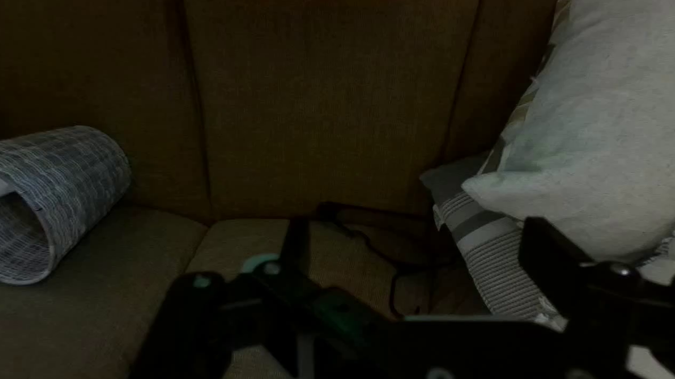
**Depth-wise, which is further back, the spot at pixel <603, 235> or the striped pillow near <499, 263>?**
the striped pillow near <499, 263>

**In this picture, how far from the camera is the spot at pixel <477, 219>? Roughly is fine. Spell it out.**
seventy-one centimetres

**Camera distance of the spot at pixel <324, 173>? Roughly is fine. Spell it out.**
eighty-four centimetres

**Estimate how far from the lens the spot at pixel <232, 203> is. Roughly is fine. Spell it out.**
ninety-three centimetres

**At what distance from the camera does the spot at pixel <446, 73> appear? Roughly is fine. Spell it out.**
seventy-one centimetres

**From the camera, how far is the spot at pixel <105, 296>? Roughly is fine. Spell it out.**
seventy-six centimetres

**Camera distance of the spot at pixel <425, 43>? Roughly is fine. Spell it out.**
sixty-nine centimetres

